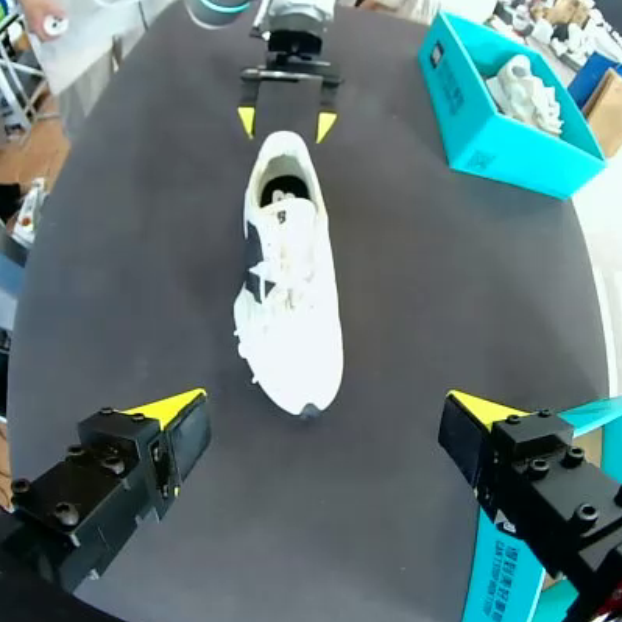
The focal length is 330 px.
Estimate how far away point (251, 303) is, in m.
0.318
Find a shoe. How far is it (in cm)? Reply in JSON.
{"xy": [286, 314], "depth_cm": 29.6}
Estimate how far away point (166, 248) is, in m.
0.373
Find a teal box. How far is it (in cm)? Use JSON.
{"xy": [487, 144], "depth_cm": 43.0}
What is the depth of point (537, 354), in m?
0.416
